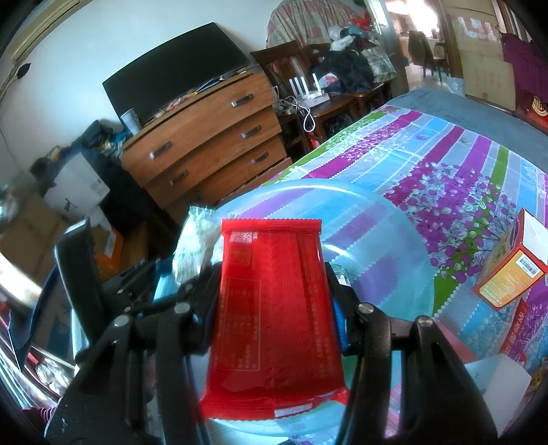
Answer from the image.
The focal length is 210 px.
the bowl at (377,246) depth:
33 cm
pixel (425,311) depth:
14 cm
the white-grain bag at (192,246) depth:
20 cm
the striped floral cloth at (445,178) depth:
36 cm
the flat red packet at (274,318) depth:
8 cm
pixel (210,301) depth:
8 cm
